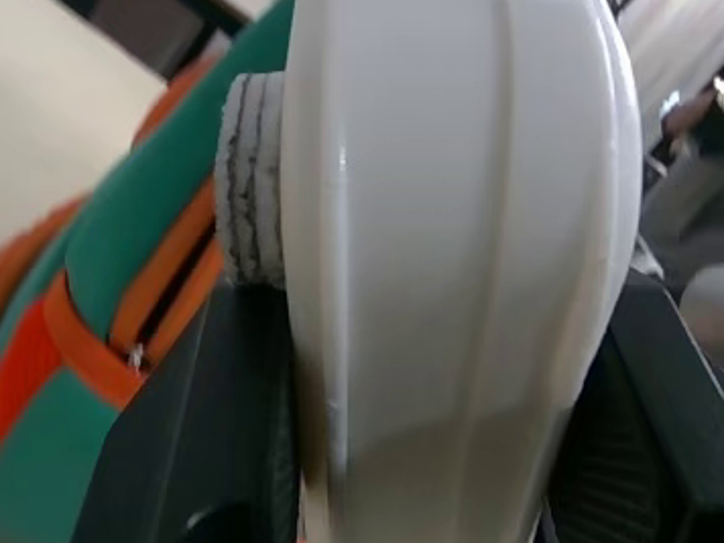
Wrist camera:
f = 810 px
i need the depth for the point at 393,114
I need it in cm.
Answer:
About 6.1 centimeters.
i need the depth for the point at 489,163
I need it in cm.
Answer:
About 6.1 centimeters.
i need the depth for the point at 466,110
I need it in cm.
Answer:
About 6.1 centimeters.
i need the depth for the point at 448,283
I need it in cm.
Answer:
About 6.3 centimeters.
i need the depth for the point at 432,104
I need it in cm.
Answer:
About 6.1 centimeters.
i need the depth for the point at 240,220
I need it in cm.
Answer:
About 7.3 centimeters.
